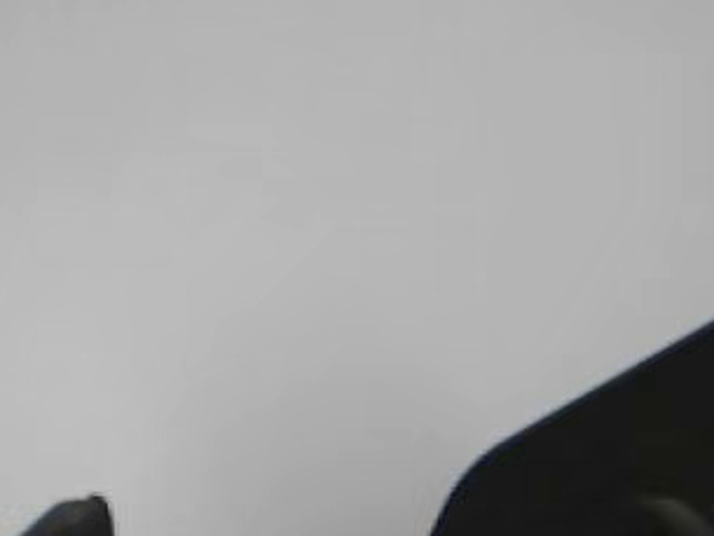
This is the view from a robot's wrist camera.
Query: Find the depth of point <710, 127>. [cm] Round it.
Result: 36 cm
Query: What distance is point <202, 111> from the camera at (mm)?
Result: 356 mm
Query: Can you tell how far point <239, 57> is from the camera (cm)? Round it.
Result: 36 cm
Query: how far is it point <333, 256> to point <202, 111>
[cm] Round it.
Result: 6 cm
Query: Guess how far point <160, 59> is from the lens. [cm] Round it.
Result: 36 cm
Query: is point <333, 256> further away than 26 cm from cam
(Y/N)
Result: Y
